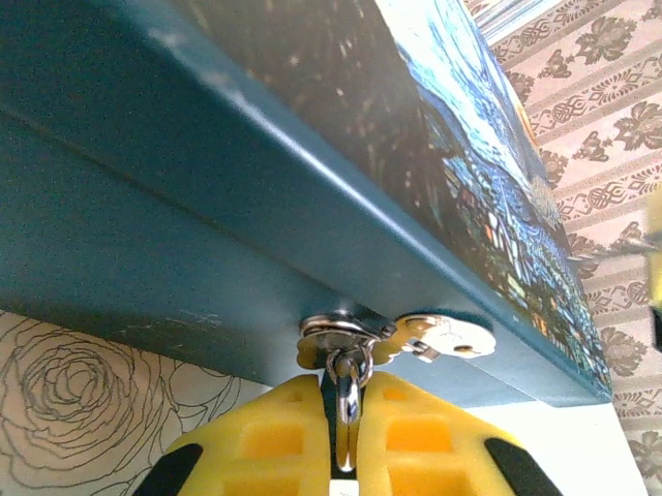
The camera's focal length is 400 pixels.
Query: Taking 2 in as the threshold, is the surface at (121, 386) beyond it from the camera? (Y/N)
Result: Y
Query: Distance of the padlock located at (347, 403) from the lens?
Result: 3 in from the camera.
Query: What depth does the camera see the clasp located at (331, 330) at?
Result: Its depth is about 3 in.
Query: What depth does the camera see the surface at (582, 412) at?
Result: About 15 in from the camera.
Query: What is the distance between the camera and the surface at (314, 464)?
Result: 2 in or so.
Query: Identify the one closer to the camera: the surface at (427, 136) or the surface at (611, 154).
Result: I'd say the surface at (427, 136).
Query: Give the 3D distance separating the surface at (314, 464) and the surface at (121, 386).
Result: About 2 in apart.
Query: What distance is the surface at (643, 297) from the camera at?
Result: Close to 21 in.
